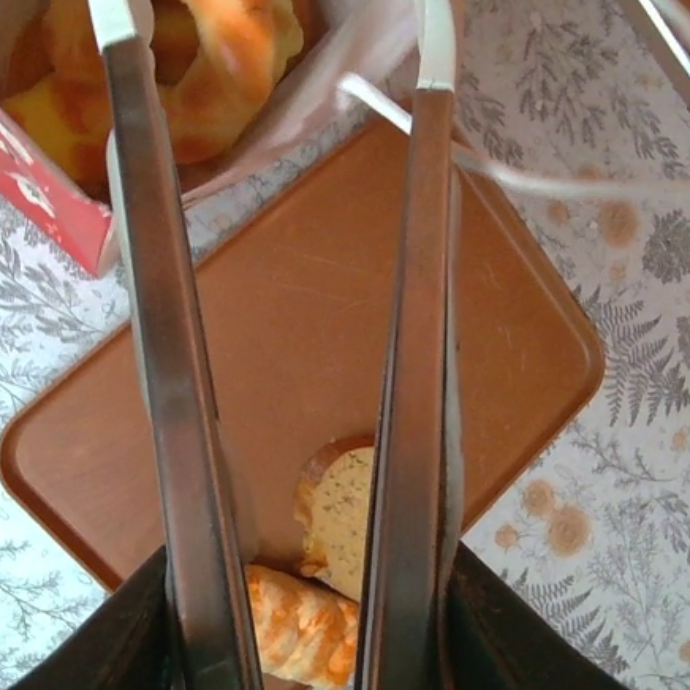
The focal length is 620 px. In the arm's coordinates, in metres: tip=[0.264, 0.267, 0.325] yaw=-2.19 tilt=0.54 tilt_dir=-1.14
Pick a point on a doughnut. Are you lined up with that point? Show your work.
Doughnut: at (217, 32)
Spot straight below the gripper: (308, 568)
Gap right in the picture ~ 0.014 m (measured parallel to the ground, though from here the point appears left of the landing spot)
Gap up in the picture ~ 0.167 m
Picture right, in the arm's axes = (cos(yaw), sin(yaw)) = (cos(-2.19), sin(-2.19)) = (-0.580, -0.814)
Picture up, in the arm's axes = (-sin(yaw), cos(yaw)) = (0.814, -0.580)
Move = gap right * picture right + gap up * picture up = 0.014 * (-0.580, -0.814) + 0.167 * (0.814, -0.580) = (0.128, -0.108) m
New position = tip + move = (0.264, 0.267) + (0.128, -0.108) = (0.392, 0.159) m
Distance to move = sqrt(0.128**2 + (-0.108)**2) = 0.167 m
Lined up (within 0.02 m)? 0.167 >= 0.02, so no
